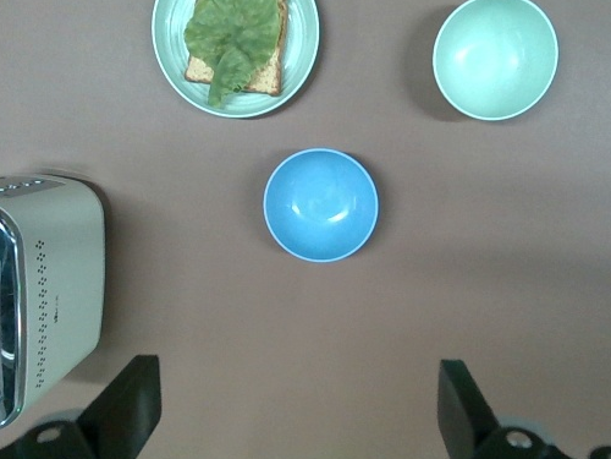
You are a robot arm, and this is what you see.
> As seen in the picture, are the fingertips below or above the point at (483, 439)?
above
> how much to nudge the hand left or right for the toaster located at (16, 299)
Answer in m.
0.301 meters left
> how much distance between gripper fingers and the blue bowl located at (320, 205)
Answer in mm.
444 millimeters
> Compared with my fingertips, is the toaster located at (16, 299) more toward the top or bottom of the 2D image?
top
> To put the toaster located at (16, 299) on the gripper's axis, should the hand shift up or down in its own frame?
down
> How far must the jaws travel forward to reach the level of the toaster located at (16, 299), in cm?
29.6 centimeters
